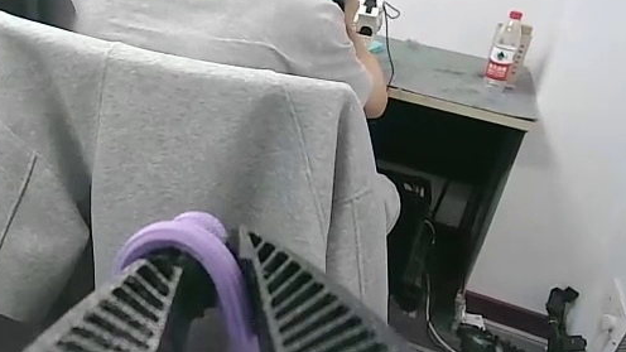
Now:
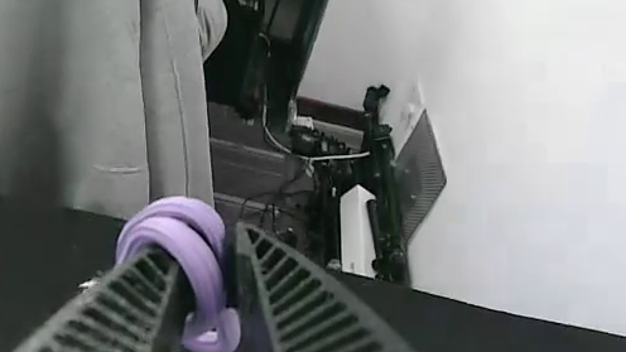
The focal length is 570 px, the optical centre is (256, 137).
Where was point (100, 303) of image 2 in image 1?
on the gripper
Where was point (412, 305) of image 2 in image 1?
out of view
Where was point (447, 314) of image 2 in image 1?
out of view
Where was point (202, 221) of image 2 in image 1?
moved
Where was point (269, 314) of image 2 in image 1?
on the gripper
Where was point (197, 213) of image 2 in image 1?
moved
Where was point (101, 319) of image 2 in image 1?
on the gripper
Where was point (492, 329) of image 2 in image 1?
out of view
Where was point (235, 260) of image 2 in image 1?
on the gripper
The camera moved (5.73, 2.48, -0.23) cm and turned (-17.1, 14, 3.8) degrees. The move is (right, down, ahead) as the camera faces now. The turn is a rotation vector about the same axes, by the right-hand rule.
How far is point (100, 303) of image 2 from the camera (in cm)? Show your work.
Match in image 1: it moves with the camera, so can't triangulate
Depth ≈ 9.8 cm
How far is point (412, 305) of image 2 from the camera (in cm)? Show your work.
Match in image 1: out of view, so can't triangulate
Depth ≈ 52.9 cm
